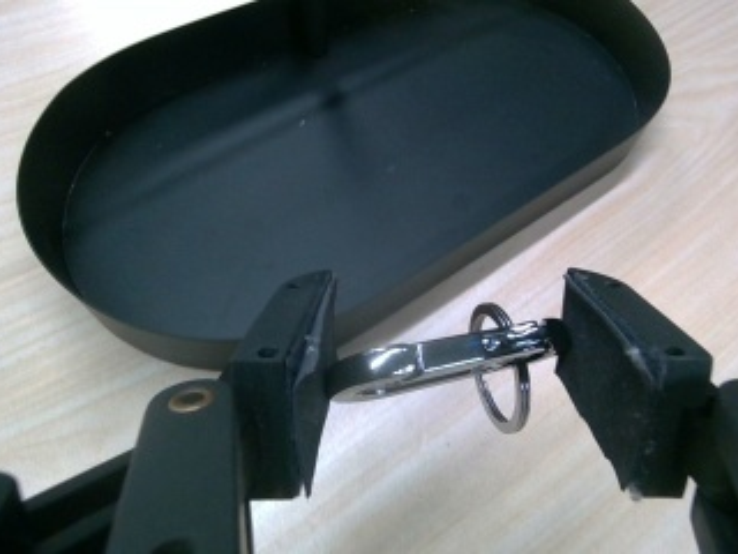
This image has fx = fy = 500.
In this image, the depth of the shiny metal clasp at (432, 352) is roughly 9.0 cm.
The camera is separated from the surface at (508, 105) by 25.1 cm.
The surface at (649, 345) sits 7.1 cm from the camera.
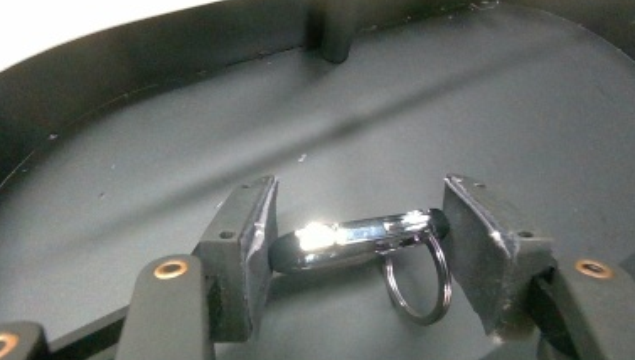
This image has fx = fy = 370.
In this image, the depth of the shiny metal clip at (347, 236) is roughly 8.8 cm.
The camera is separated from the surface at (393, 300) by 11.5 cm.
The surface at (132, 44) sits 11.9 cm from the camera.
